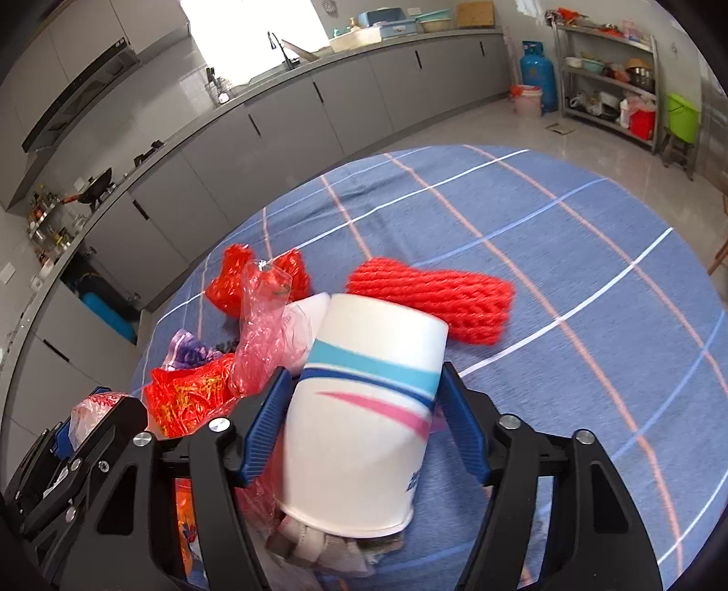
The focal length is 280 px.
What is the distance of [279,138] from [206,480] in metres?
1.735

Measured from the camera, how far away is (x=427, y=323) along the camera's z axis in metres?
0.097

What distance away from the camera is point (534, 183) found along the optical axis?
0.221 metres

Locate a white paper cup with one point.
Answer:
[360, 423]

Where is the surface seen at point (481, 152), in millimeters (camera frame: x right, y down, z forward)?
(143, -170, 277)

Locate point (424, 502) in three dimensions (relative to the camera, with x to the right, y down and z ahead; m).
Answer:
(0.033, 0.104, 0.113)

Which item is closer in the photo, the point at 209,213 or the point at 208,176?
the point at 208,176

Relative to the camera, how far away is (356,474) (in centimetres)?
8.1

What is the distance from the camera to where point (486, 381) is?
0.143 m

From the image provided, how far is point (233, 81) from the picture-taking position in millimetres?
1422

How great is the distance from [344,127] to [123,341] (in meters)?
1.825

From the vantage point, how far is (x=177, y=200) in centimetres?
129.3

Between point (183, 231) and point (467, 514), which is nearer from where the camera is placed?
point (467, 514)

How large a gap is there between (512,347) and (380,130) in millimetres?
1955

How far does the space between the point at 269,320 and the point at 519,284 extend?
16.4 centimetres

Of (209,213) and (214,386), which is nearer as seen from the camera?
(214,386)

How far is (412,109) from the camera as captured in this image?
5.565ft

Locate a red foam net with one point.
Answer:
(432, 296)

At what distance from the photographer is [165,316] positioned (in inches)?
11.14
